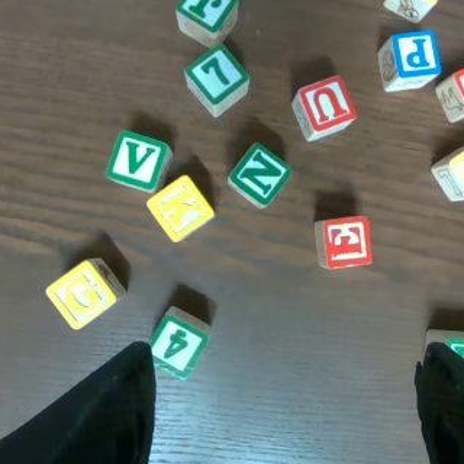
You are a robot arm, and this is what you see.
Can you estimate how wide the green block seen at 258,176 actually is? 30mm
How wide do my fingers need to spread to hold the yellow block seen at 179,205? 30mm
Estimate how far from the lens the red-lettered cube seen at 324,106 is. 299mm
